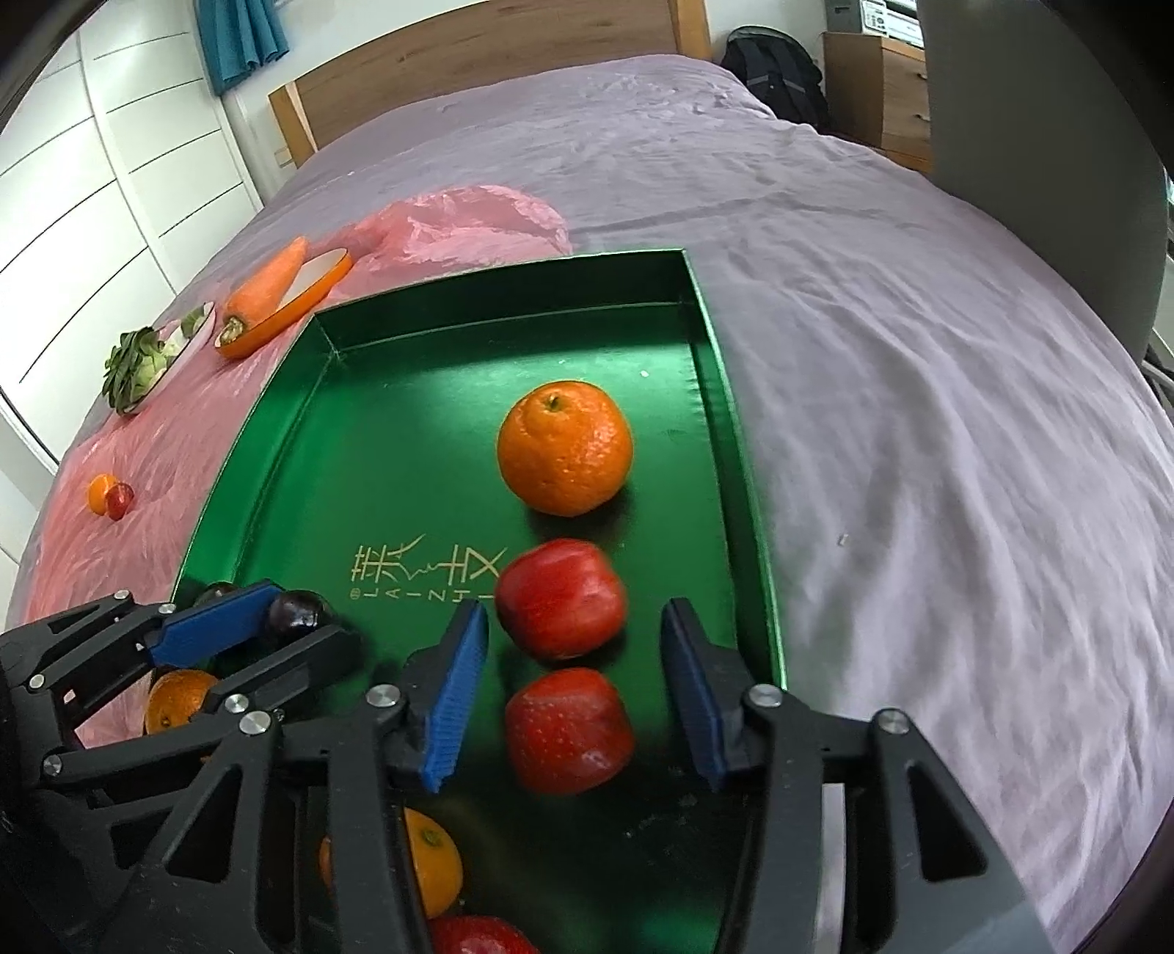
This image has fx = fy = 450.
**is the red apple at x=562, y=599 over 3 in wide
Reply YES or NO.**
NO

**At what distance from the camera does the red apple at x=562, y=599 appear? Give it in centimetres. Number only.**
10.8

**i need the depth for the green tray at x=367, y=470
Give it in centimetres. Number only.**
18.4

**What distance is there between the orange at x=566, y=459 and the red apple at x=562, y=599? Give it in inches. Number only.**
1.6

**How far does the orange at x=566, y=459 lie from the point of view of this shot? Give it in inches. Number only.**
5.1

